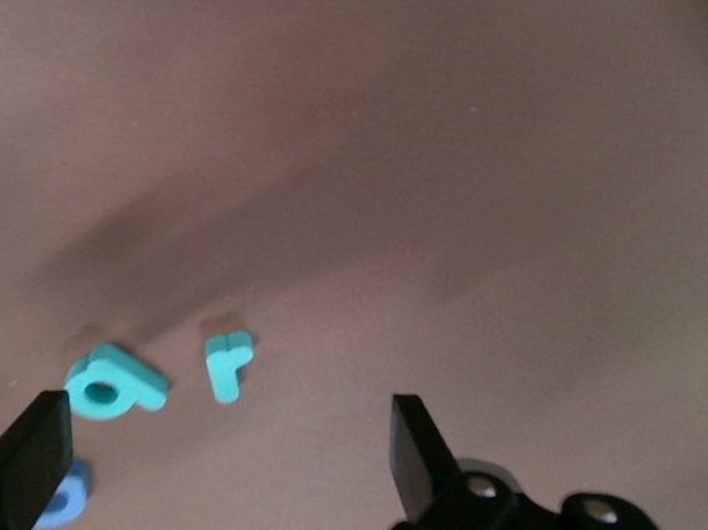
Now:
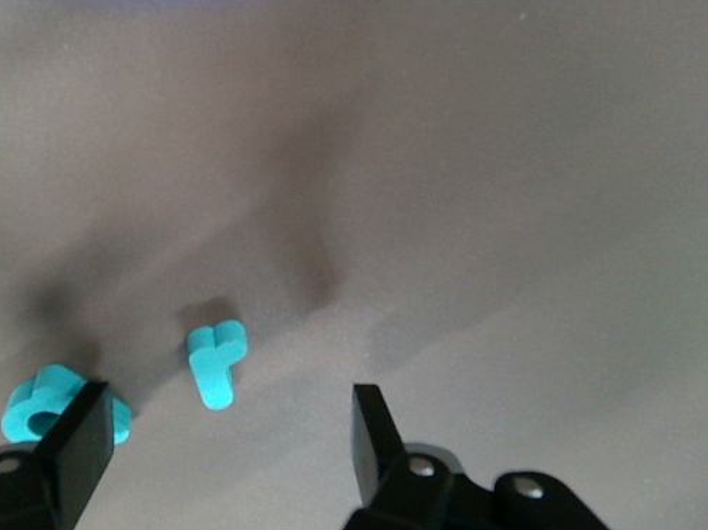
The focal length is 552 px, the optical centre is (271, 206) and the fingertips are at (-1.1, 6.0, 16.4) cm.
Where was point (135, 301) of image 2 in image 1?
[171, 287]
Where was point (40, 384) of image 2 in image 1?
[94, 358]
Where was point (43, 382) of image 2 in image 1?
[96, 357]
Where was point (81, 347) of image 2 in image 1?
[127, 329]
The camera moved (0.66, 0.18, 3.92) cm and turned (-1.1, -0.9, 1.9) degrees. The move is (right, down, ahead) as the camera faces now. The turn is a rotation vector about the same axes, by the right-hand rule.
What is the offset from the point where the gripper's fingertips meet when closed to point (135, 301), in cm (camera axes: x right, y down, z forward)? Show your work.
Same point in image 1: (171, 287)
Lens distortion: small
With the camera's turn undone = (171, 287) rotated by (1.1, 0.9, -1.9) degrees = (183, 279)
Parallax in x = 183 - 135 = 48 px
Pixels from centre = 183 - 271 = -88 px
Depth = (focal length * move right - pixels from centre * move ahead) / parallax = (552 * 0.66 - (-88) * 3.92) / 48 = (364.32 - (-344.96)) / 48 = 709.28 / 48 = 14.8 cm
Right of the camera = (x - centre x) * depth / focal length = (135 - 271) * 14.8 / 552 = -3.6 cm
Down from the camera = (y - centre y) * depth / focal length = (301 - 206) * 14.8 / 552 = 2.5 cm
Offset = (right, down, depth) - fingertips = (-3.6, 2.5, 14.8) - (-1.1, 6.0, 16.4) = (-2.5, -3.5, -1.6) cm
Between the fingers? no
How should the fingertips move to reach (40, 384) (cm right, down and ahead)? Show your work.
Same point in image 1: (94, 358)
Lens distortion: small
With the camera's turn undone = (94, 358) rotated by (1.1, 0.9, -1.9) degrees = (109, 352)
Parallax in x = 109 - 40 = 69 px
Pixels from centre = 109 - 271 = -162 px
Depth = (focal length * move right - pixels from centre * move ahead) / parallax = (552 * 0.66 - (-162) * 3.92) / 69 = (364.32 - (-635.04)) / 69 = 999.36 / 69 = 14.5 cm
Right of the camera = (x - centre x) * depth / focal length = (40 - 271) * 14.5 / 552 = -6.1 cm
Down from the camera = (y - centre y) * depth / focal length = (384 - 206) * 14.5 / 552 = 4.7 cm
Offset = (right, down, depth) - fingertips = (-6.1, 4.7, 14.5) - (-1.1, 6.0, 16.4) = (-5.0, -1.3, -1.9) cm
Between the fingers? no
